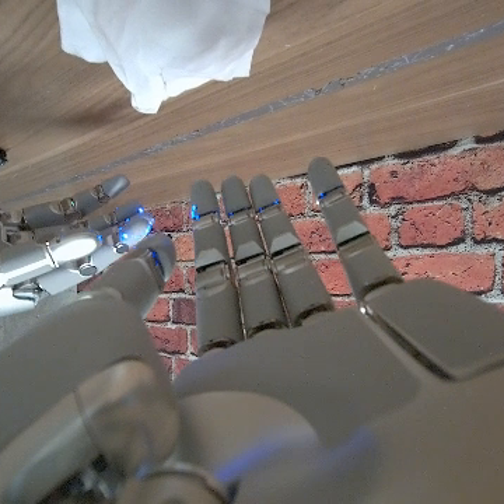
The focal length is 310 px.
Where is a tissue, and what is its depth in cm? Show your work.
Position in the image: (163, 45)
Endpoints: (76, 57), (252, 57)
Apparent span = 252 - 76 = 176 px
True span ≈ 12.3 cm
Depth = focal length * true span / apparent span = 310 * 12.3 / 176 = 21.7 cm
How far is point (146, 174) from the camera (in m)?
0.49
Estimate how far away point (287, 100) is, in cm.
30.2
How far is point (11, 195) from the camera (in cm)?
55.2
